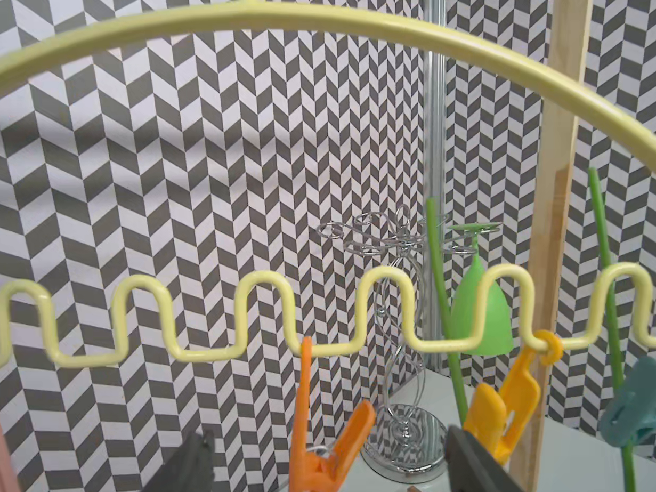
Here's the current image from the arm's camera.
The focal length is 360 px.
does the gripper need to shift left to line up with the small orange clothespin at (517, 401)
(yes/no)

no

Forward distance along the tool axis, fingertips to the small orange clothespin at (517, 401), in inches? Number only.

0.5

